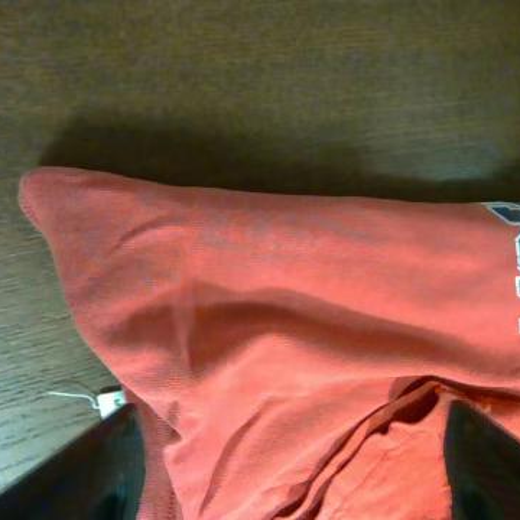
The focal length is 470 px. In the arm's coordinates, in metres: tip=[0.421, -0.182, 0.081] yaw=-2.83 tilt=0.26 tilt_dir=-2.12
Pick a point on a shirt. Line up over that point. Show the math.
Shirt: at (311, 318)
Spot straight below the gripper: (257, 305)
Offset right in the picture ≈ 0.019 m
Offset up in the picture ≈ -0.006 m
Picture right, in the arm's axes = (cos(yaw), sin(yaw)) = (cos(-2.83), sin(-2.83)) = (-0.952, -0.307)
Picture up, in the arm's axes = (-sin(yaw), cos(yaw)) = (0.307, -0.952)
Move = offset right · picture right + offset up · picture up = 0.019 · (-0.952, -0.307) + (-0.006) · (0.307, -0.952) = (-0.020, 0.000) m
Goal = tip + move = (0.421, -0.182) + (-0.020, 0.000) = (0.401, -0.182) m
Distance to move = √((-0.020)² + 0.000²) = 0.02000 m
Already lined up (within 0.02 m)? 0.02000 ≥ 0.02, so no
